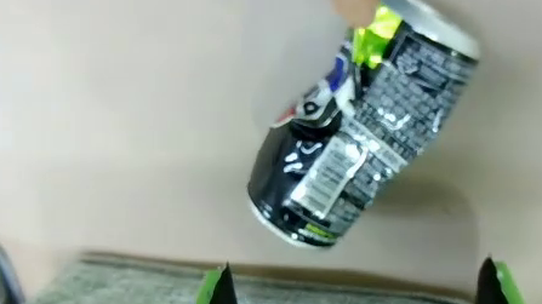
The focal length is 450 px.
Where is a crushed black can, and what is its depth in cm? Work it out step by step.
Position in the image: (358, 120)
Edge pixels: (273, 230), (444, 18)
Apparent size = sqrt((444 - 273)^2 + (230 - 18)^2) = 272 px
Real size ≈ 11.0 cm
Depth = focal length * real size / apparent size = 450 * 11.0 / 272 = 18.2 cm
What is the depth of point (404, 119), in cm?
17.0
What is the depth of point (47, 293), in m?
0.24
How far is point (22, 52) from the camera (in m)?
0.24
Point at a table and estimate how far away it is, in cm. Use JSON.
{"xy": [117, 76], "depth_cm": 23.4}
